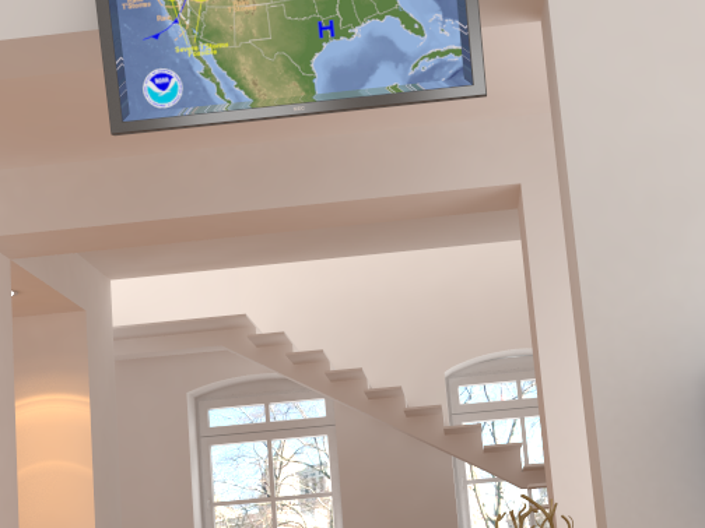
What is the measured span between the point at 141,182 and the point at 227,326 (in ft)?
10.3

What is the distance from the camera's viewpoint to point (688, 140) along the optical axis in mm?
4506

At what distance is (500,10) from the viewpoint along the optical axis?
194 inches

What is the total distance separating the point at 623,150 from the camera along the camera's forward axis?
4.52 metres

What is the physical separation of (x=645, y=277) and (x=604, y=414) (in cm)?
51

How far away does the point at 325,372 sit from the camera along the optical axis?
9788mm

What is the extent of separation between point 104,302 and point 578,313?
5.92 metres

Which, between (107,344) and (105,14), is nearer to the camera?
(105,14)

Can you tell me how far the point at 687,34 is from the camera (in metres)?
4.61

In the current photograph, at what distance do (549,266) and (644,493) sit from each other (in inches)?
112

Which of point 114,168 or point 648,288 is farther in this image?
point 114,168

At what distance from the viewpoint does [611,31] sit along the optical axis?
182 inches

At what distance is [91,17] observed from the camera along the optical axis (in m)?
4.85

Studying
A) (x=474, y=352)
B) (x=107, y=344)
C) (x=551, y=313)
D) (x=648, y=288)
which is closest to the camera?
(x=648, y=288)

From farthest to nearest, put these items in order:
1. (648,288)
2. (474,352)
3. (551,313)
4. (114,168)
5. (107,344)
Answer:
(474,352) → (107,344) → (114,168) → (551,313) → (648,288)

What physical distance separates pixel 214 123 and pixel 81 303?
4.86m

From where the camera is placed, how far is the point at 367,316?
434 inches

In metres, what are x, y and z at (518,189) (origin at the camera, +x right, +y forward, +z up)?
(0.95, 7.18, 0.43)

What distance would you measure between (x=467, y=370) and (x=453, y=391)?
0.23m

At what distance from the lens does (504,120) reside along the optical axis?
717 centimetres

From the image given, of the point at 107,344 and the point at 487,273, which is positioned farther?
the point at 487,273

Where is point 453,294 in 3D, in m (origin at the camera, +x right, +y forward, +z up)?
(0.90, 10.99, -0.27)

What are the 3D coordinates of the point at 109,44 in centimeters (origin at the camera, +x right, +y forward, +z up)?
(-89, 465, 80)
